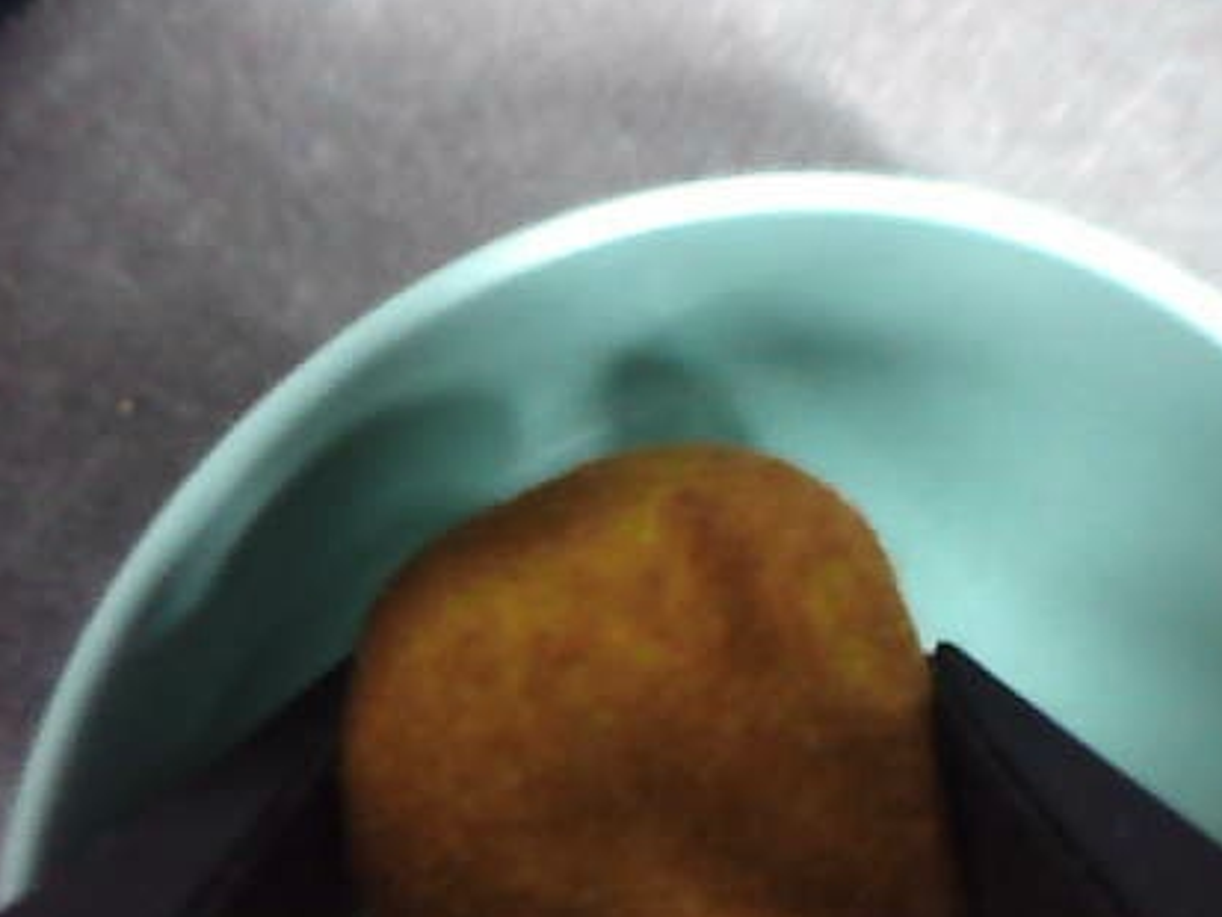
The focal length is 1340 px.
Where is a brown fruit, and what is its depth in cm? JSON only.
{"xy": [646, 809], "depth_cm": 9.8}
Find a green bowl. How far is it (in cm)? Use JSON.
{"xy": [1125, 498], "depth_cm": 13.3}
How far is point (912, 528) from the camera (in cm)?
15.3
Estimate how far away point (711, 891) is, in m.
0.10
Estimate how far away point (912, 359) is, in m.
0.14
